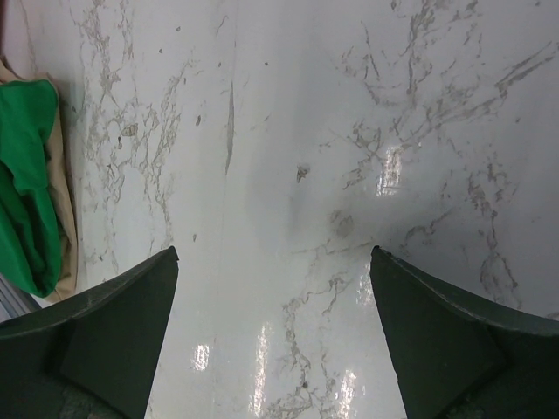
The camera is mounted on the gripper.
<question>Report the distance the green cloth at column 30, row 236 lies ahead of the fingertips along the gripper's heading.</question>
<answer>119 millimeters</answer>
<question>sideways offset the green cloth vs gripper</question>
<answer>243 millimeters to the left</answer>
